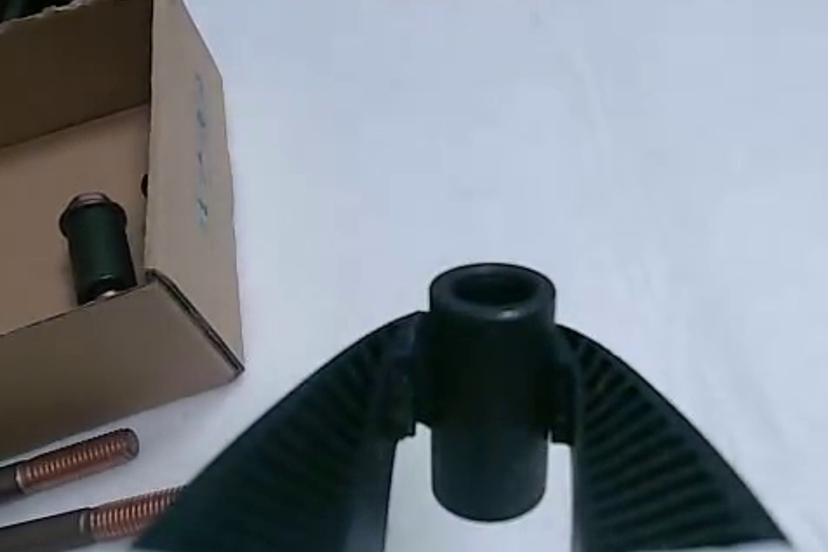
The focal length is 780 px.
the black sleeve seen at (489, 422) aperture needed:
2.5 centimeters
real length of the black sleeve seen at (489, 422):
4.1 centimeters
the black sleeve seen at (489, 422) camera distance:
12.2 centimeters
